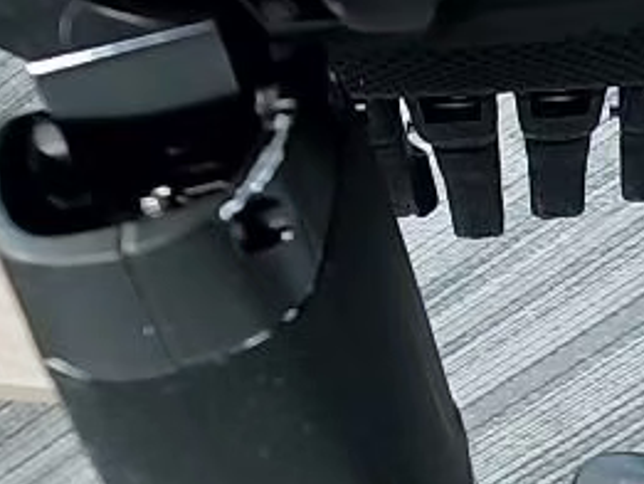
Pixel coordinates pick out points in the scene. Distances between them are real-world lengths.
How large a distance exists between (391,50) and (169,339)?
1.22 inches

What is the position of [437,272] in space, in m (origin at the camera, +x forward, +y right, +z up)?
(0.627, 0.100, -0.026)

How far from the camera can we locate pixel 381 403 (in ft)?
0.236

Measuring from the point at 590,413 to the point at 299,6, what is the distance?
553mm

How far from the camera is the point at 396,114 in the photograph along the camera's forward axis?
116 mm

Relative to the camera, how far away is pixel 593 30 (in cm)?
5.9

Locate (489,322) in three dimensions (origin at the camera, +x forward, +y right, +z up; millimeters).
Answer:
(597, 139, -67)

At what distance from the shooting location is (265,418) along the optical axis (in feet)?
0.223

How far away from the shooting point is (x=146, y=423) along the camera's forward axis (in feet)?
0.227

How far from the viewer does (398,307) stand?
7.3 centimetres

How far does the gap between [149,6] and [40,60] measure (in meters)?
0.011

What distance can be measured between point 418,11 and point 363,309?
0.027 meters

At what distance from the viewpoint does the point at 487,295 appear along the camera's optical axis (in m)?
0.603

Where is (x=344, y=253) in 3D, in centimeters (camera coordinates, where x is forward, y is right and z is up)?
(6.7, 0.2, -0.1)

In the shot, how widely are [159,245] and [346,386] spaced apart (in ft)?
0.069

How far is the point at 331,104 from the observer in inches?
2.60

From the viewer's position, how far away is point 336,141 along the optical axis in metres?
0.066
